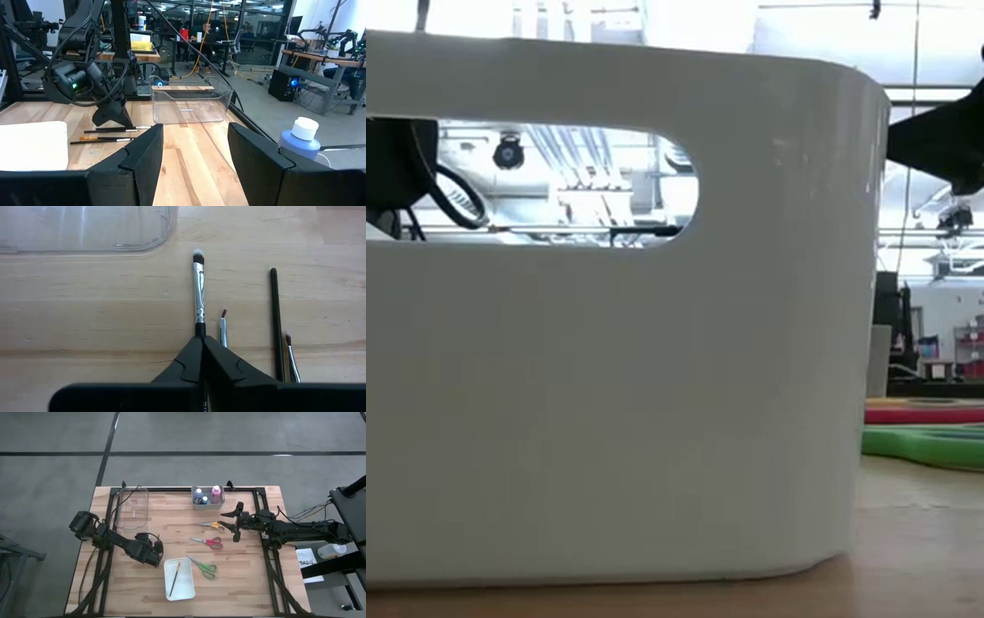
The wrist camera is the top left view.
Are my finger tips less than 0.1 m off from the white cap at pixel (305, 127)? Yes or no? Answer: no
